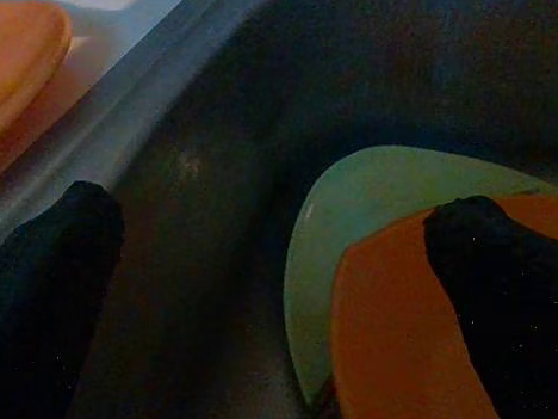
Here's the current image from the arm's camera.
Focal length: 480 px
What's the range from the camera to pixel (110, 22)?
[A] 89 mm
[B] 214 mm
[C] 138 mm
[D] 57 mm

B

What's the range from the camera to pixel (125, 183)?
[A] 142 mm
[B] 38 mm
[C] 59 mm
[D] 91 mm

A

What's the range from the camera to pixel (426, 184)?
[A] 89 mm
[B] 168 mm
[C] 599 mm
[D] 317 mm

D

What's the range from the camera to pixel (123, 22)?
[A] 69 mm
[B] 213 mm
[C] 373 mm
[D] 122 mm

B

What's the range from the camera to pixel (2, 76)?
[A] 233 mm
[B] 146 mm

B

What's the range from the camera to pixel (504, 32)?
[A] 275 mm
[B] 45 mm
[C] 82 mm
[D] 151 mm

A

